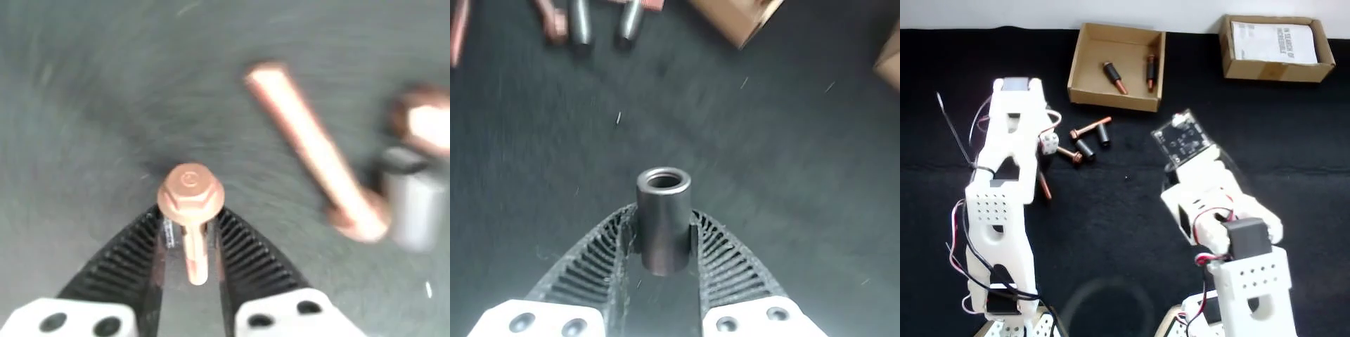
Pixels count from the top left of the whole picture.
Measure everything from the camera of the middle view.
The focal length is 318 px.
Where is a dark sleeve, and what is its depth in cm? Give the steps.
Location: (662, 239)
Endpoints: (661, 167), (661, 276)
Span in the image = 276 - 167 = 109 px
Real span ≈ 4.3 cm
Distance from the camera = focal length · real span / span in the image = 318 · 4.3 / 109 = 12.5 cm
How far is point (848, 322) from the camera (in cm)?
28.8
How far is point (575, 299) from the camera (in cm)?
8.6
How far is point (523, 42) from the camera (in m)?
0.282
